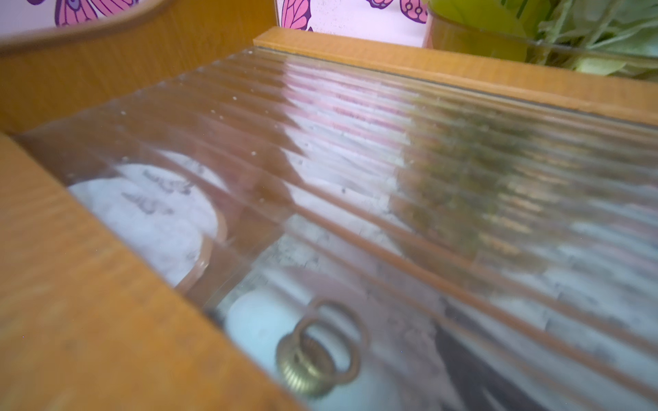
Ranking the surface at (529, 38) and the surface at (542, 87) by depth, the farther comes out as the surface at (529, 38).
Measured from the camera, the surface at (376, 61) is 11 cm away.
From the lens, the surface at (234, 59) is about 12 cm away.
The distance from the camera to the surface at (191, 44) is 11 cm.
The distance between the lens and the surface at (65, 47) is 8 cm.
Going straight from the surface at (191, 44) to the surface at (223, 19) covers 2 cm.
